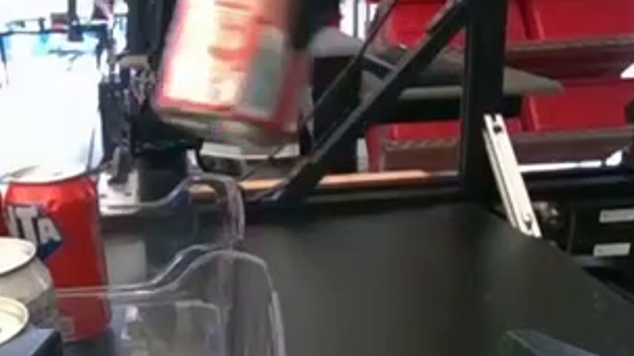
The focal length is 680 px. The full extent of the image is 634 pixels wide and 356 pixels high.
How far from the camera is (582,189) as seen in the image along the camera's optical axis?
0.840 meters

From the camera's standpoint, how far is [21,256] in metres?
0.306

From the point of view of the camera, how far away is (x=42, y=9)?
4.398m

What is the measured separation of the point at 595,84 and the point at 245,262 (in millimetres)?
2699

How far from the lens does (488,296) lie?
56.6 cm

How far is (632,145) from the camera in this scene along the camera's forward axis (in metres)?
0.880

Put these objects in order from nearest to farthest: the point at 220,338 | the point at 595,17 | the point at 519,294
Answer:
the point at 220,338 → the point at 519,294 → the point at 595,17

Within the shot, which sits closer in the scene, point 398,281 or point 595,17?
point 398,281

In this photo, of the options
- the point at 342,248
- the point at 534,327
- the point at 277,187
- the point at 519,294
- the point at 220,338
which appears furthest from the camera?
the point at 277,187

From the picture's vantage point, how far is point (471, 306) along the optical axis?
1.797ft

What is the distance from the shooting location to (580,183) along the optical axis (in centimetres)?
84.2

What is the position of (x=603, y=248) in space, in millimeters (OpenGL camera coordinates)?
(343, -87, -860)

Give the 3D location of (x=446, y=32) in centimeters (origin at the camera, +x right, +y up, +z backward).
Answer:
(13.7, 15.6, -77.4)

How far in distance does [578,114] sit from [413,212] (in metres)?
2.199

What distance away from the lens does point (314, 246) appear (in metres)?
0.681

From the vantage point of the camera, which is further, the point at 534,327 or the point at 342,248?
the point at 342,248

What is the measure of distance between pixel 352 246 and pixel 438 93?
1.105 feet

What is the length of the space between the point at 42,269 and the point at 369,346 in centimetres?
25.1

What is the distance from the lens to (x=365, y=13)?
283.9cm

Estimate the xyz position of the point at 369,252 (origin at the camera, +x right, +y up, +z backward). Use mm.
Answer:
(48, -72, -661)

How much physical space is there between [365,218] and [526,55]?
2101mm

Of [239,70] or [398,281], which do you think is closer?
[239,70]

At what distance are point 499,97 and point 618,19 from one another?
2.275m
